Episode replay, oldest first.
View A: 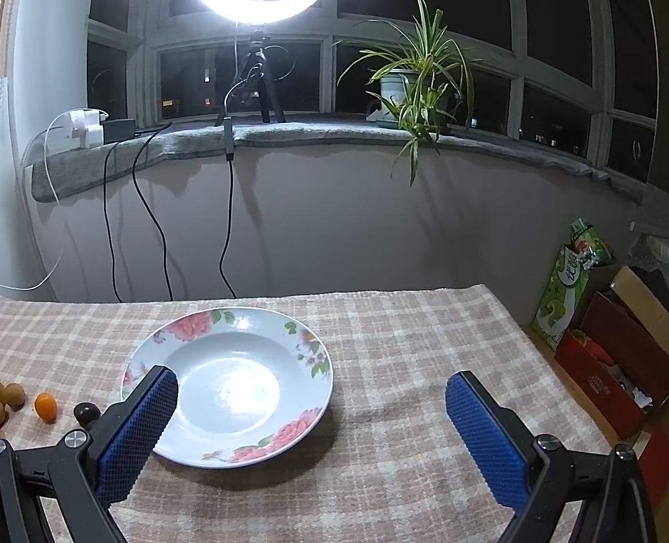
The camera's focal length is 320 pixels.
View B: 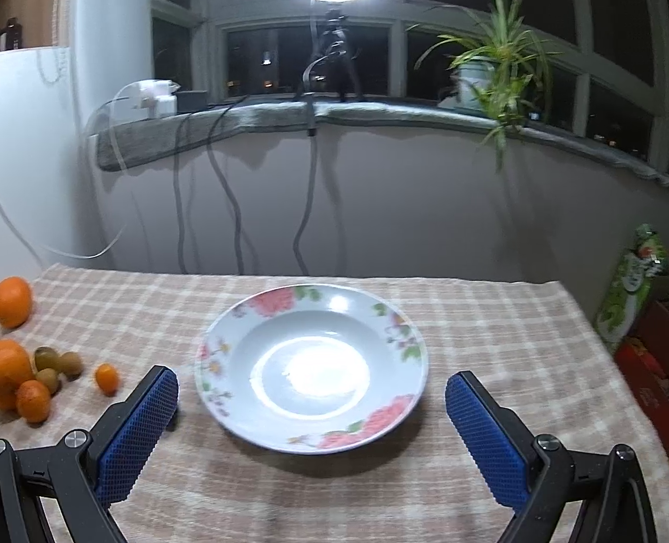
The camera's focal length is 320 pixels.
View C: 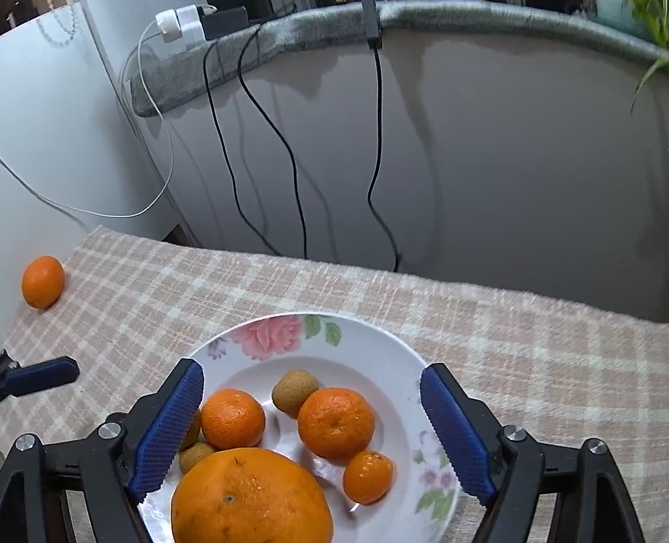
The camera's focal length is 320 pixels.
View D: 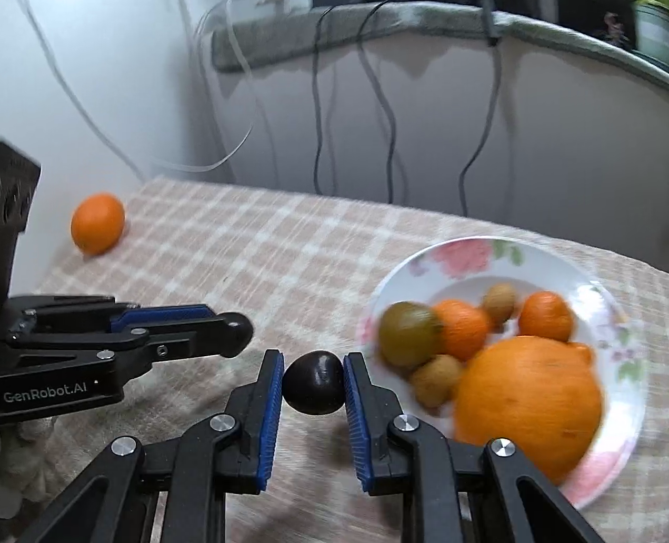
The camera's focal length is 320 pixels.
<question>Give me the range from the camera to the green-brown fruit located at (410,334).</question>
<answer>~143 millimetres</answer>
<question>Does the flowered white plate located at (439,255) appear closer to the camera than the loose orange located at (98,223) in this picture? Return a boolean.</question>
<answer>true</answer>
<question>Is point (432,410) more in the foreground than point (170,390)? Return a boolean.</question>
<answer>true</answer>
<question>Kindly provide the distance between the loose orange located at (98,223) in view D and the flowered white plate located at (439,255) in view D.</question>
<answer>~336 millimetres</answer>
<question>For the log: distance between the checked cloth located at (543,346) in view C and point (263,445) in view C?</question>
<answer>~193 millimetres</answer>
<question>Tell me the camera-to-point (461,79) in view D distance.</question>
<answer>~337 millimetres</answer>
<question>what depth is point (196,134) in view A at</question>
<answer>~444 millimetres</answer>
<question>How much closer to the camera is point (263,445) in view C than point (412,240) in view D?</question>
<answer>96 millimetres</answer>
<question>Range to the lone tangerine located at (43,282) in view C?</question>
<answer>~296 millimetres</answer>
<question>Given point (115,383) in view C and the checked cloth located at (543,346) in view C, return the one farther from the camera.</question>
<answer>point (115,383) in view C</answer>
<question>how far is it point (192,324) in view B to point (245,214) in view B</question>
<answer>~282 millimetres</answer>
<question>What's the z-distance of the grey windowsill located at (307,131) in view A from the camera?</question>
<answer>~471 millimetres</answer>
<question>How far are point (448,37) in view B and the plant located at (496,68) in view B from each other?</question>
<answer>~156 millimetres</answer>
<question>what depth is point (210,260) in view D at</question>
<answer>~271 millimetres</answer>
